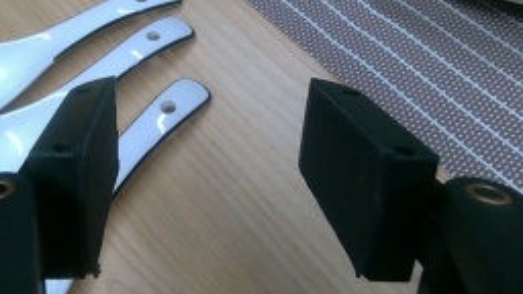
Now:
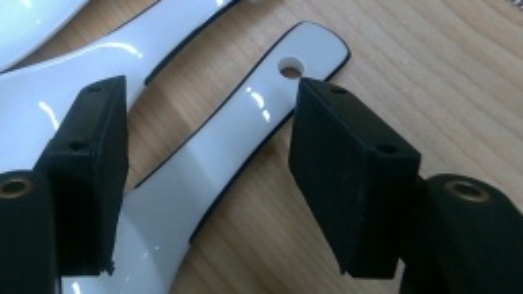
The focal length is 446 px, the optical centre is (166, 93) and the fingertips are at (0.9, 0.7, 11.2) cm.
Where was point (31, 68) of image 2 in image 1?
[6, 114]
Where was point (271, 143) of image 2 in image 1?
[159, 155]
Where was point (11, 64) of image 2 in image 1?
out of view
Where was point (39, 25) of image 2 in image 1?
[11, 88]
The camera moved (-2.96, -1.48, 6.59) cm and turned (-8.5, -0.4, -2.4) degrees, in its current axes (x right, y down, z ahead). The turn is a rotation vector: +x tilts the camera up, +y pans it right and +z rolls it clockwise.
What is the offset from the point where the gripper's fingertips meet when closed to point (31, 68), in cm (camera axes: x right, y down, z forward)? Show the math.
In image 1: (6, 114)
Lens distortion: small
Without the rotation = (6, 114) rotated by (8.5, 0.4, 2.4) degrees = (9, 41)
Disparity in y = 41 − 68 = -27 px
Pixels from centre = 41 − 93 = -52 px
Depth = (focal length × move down − pixels from centre × move ahead) / disparity = (446 × (-1.48) − (-52) × 6.59) / (-27) = (-660.08 − (-342.68)) / (-27) = -317.4 / (-27) = 11.8 cm
Right of the camera = (x − centre x) × depth / focal length = (31 − 166) × 11.8 / 446 = -3.6 cm
Down from the camera = (y − centre y) × depth / focal length = (68 − 93) × 11.8 / 446 = -0.7 cm
From the fingertips = (right, down, depth) − fingertips = (-3.6, -0.7, 11.8) − (0.9, 0.7, 11.2) = (-4.5, -1.4, 0.6) cm
Between the fingers? maybe
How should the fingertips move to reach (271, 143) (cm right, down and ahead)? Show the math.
In image 1: (159, 155)
Lens distortion: small
Without the rotation = (159, 155) rotated by (8.5, 0.4, 2.4) degrees = (161, 88)
Disparity in x = 161 − 271 = -110 px
Pixels from centre = 161 − 166 = -5 px
Depth = (focal length × move right − pixels from centre × move ahead) / disparity = (446 × (-2.96) − (-5) × 6.59) / (-110) = (-1320.16 − (-32.95)) / (-110) = -1287.21 / (-110) = 11.7 cm
Right of the camera = (x − centre x) × depth / focal length = (271 − 166) × 11.7 / 446 = 2.8 cm
Down from the camera = (y − centre y) × depth / focal length = (143 − 93) × 11.7 / 446 = 1.3 cm
From the fingertips = (right, down, depth) − fingertips = (2.8, 1.3, 11.7) − (0.9, 0.7, 11.2) = (1.9, 0.6, 0.5) cm
Between the fingers? yes
